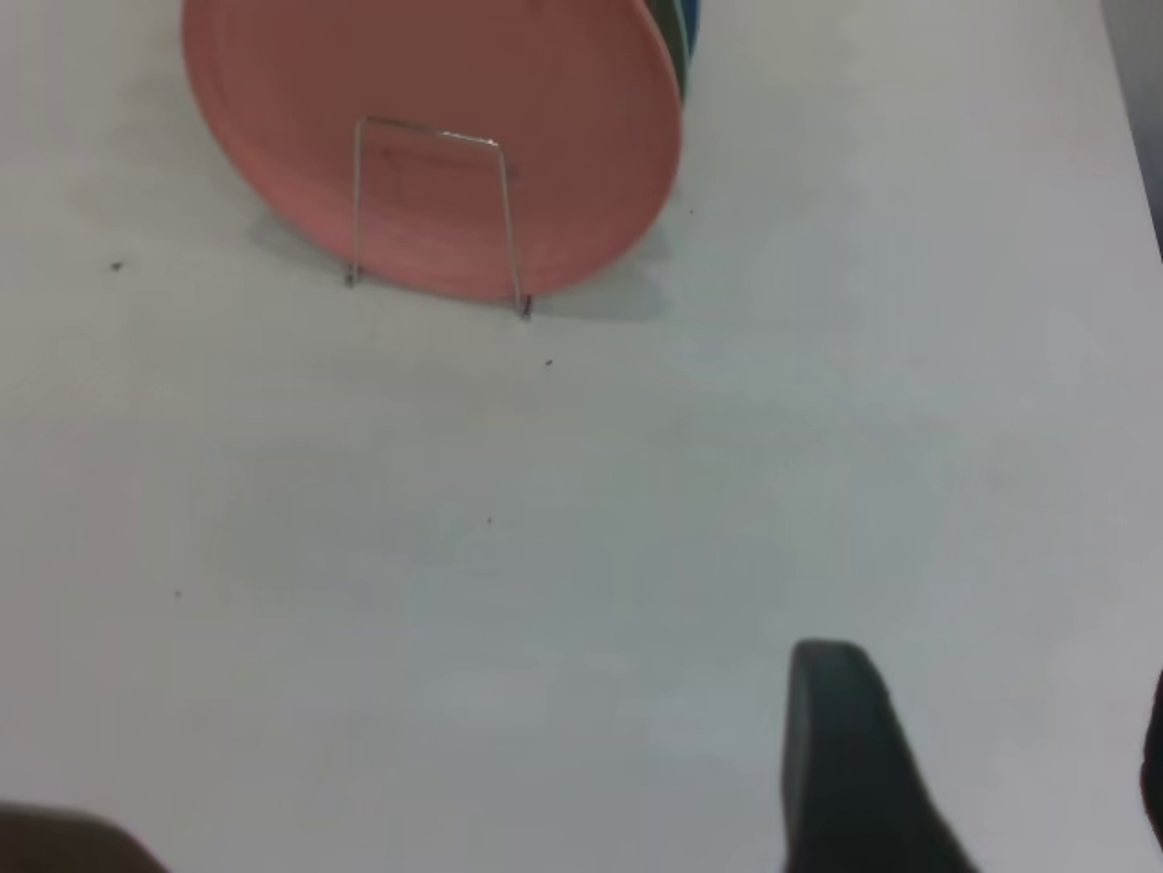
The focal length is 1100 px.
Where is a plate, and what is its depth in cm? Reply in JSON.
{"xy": [273, 110], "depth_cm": 48.8}
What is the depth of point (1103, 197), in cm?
60.6
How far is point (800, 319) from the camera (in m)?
0.55
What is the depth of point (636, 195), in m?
0.49
